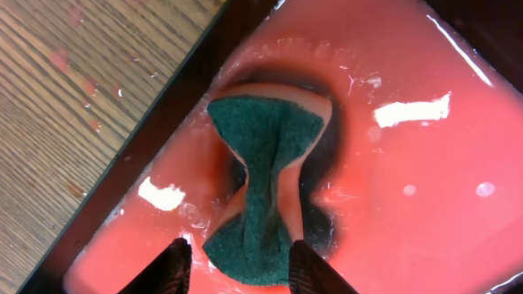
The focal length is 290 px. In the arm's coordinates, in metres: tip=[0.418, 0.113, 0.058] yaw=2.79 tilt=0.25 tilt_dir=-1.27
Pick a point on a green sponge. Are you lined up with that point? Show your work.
Green sponge: at (270, 130)
Where the gripper would land: (249, 211)
Gap right in the image ≈ 0.008 m
Gap up in the image ≈ 0.035 m
Image right, in the arm's axes = (cos(yaw), sin(yaw)) = (cos(2.79), sin(2.79)) = (-0.939, 0.344)
Image up, in the arm's axes = (-sin(yaw), cos(yaw)) = (-0.344, -0.939)
Move = gap right × image right + gap up × image up = 0.008 × (-0.939, 0.344) + 0.035 × (-0.344, -0.939) = (-0.020, -0.030) m
Target = tip + move = (0.418, 0.113) + (-0.020, -0.030) = (0.398, 0.083) m
Length of the move = √((-0.020)² + (-0.030)²) = 0.036 m
Lined up (within 0.02 m)? 0.036 ≥ 0.02, so no
